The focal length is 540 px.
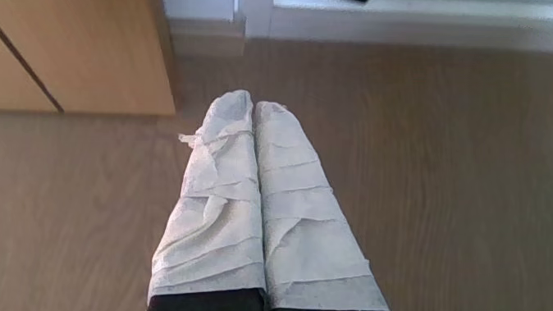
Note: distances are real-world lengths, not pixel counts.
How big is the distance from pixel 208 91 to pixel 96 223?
22.8 cm

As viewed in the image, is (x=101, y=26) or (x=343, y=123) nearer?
(x=101, y=26)

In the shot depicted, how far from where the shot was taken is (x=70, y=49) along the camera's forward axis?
0.51m

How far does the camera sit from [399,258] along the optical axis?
680mm

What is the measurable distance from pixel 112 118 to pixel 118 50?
0.20 metres

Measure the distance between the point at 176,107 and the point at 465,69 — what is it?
0.40 metres

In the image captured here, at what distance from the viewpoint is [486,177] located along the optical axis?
0.72 metres

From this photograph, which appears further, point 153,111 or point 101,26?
point 153,111

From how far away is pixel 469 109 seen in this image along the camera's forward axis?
0.75m

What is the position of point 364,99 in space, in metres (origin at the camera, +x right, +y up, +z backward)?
(0.114, 0.075, -0.735)

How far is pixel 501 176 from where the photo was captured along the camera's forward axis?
72.6cm

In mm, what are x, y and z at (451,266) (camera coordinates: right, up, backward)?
(207, -133, -685)

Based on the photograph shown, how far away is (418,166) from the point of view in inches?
28.23

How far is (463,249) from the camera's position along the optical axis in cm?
69.2

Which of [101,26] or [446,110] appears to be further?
[446,110]

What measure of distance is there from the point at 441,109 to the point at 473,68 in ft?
0.26

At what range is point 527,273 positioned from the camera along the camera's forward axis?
0.69 meters

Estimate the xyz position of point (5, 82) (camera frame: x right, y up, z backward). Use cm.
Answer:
(-31.8, 8.6, -58.2)

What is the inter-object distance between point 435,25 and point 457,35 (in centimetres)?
3.9

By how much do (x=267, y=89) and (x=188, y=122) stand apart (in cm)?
11.6

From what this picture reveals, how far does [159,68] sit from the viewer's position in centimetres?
55.6
